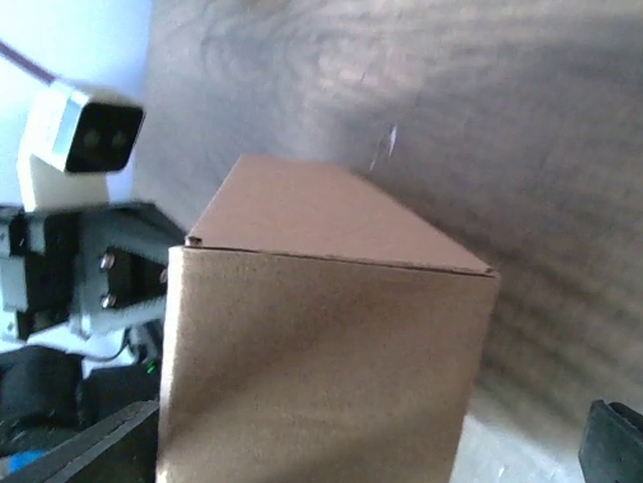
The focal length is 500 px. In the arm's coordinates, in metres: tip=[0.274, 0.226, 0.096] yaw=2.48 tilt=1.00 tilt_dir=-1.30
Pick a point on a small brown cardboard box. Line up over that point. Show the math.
Small brown cardboard box: at (327, 323)
Where the gripper would land: (377, 431)
Offset right in the image ~ 0.006 m (measured parallel to the ground, though from here the point appears left of the landing spot)
Offset up in the image ~ 0.021 m
Image right, in the arm's axes = (cos(yaw), sin(yaw)) = (cos(2.48), sin(2.48)) = (-0.789, 0.614)
Image up, in the arm's axes = (-sin(yaw), cos(yaw)) = (-0.614, -0.789)
Move = offset right * image right + offset up * image up = 0.006 * (-0.789, 0.614) + 0.021 * (-0.614, -0.789) = (-0.018, -0.013) m
Goal = tip + move = (0.274, 0.226) + (-0.018, -0.013) = (0.256, 0.213) m
Length of the move = sqrt((-0.018)**2 + (-0.013)**2) = 0.022 m
Lined up already (within 0.02 m)? 0.022 >= 0.02, so no
